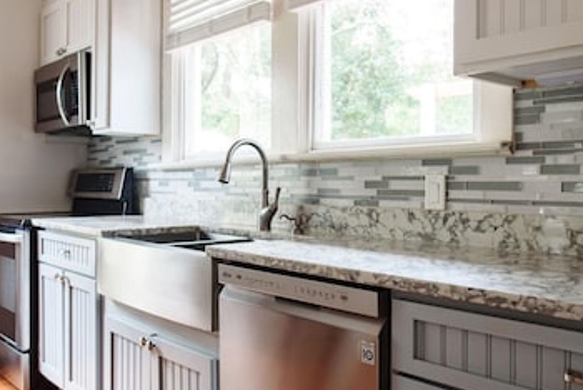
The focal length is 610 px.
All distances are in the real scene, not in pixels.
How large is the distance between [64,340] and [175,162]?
3.40 ft

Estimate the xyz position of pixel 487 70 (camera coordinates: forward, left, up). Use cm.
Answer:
(153, -47, 30)

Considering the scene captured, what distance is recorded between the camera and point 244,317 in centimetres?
171

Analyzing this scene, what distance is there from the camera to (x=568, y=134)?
170cm

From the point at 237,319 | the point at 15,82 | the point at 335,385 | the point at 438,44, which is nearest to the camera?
the point at 335,385

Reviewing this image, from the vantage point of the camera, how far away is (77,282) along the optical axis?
2625 mm

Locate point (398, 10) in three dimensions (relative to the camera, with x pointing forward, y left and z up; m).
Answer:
(2.22, -0.38, 0.66)

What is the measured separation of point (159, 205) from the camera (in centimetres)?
314

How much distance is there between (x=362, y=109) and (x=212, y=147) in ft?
3.26

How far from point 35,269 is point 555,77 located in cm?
252

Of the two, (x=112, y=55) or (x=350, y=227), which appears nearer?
(x=350, y=227)

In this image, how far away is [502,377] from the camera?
1.18 m

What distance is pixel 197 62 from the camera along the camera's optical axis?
316cm

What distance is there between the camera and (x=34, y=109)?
375 cm

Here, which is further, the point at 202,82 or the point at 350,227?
the point at 202,82

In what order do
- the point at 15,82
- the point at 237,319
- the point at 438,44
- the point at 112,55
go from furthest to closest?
the point at 15,82
the point at 112,55
the point at 438,44
the point at 237,319

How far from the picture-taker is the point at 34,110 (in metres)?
3.75

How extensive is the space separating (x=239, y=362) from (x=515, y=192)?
3.03 ft

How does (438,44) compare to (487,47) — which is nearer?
(487,47)

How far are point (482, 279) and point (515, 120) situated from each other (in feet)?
2.29

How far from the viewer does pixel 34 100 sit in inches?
147

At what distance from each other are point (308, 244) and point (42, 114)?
2394 mm

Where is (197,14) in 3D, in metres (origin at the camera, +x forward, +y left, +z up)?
(3.01, 0.47, 0.90)
